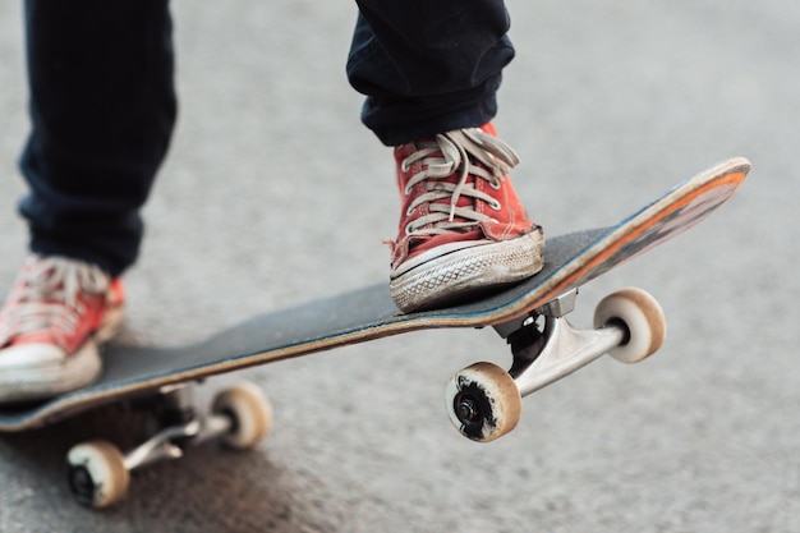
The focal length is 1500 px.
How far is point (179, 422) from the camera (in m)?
1.264
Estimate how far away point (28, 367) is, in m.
1.234
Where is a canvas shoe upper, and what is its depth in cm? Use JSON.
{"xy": [459, 220], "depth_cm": 105.5}
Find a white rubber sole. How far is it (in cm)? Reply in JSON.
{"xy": [467, 272], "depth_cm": 101.6}
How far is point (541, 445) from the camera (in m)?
1.357
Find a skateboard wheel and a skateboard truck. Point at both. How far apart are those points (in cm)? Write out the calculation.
Skateboard wheel: pixel (483, 401), depth ≈ 100.6 cm
Skateboard truck: pixel (551, 357), depth ≈ 104.9 cm
Offset across the image ≈ 5.7 cm
Depth offset = 104.9 - 100.6 = 4.3 cm
Total distance = sqrt(offset across the image^2 + depth offset^2) = sqrt(5.7^2 + 4.3^2) = 7.1 cm
